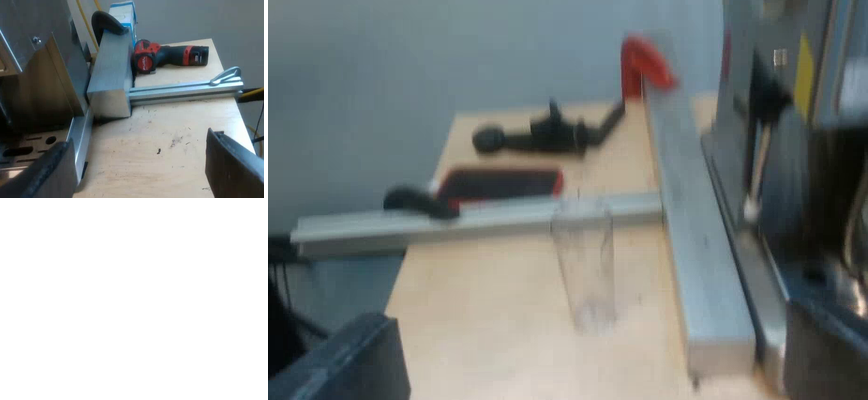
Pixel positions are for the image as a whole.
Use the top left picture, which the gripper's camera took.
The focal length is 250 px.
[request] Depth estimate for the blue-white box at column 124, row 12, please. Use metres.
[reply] The blue-white box at column 124, row 12 sits about 0.777 m away.
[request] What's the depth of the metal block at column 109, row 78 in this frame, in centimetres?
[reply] The depth is 53.1 cm.
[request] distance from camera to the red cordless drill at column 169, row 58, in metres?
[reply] Looks like 0.659 m.
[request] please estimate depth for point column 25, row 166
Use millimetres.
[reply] Depth: 415 mm.
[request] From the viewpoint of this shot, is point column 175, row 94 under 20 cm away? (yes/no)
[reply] no
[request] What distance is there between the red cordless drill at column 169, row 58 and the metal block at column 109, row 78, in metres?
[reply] That's roughly 0.202 m.
